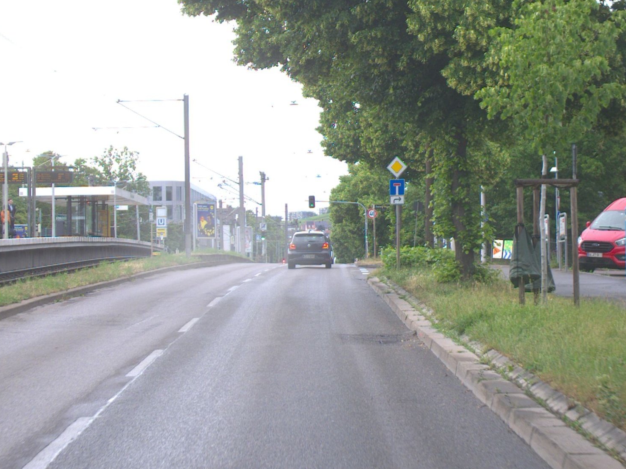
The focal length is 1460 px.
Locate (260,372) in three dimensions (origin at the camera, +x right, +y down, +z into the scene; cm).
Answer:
(-53, 139, 1476)

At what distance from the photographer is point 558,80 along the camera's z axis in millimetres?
18904

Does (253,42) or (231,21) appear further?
(253,42)

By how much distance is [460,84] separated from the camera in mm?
28469

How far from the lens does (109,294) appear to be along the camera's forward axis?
30.2 m

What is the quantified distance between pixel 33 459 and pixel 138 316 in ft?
46.3

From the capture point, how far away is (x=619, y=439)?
9261 millimetres

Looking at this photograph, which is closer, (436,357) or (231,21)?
(436,357)

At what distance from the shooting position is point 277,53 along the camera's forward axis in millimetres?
33225

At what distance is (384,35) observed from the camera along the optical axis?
27303 mm

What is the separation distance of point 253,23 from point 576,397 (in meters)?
23.2

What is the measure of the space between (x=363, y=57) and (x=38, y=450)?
2141 cm

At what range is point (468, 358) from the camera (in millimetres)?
15147

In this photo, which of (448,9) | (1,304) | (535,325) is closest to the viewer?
(535,325)

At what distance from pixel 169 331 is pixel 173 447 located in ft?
34.5

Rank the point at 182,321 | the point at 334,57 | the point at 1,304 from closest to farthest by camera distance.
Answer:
the point at 182,321 < the point at 1,304 < the point at 334,57

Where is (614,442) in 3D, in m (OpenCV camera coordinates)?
(1.91, 1.30, 9.24)

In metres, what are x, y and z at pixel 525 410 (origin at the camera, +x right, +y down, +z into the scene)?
(1.60, 1.32, 10.99)

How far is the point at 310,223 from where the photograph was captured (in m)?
55.1

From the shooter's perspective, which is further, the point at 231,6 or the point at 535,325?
the point at 231,6

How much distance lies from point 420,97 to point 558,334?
14.3 m

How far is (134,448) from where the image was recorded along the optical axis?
9895 millimetres

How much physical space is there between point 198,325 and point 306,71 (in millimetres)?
12805
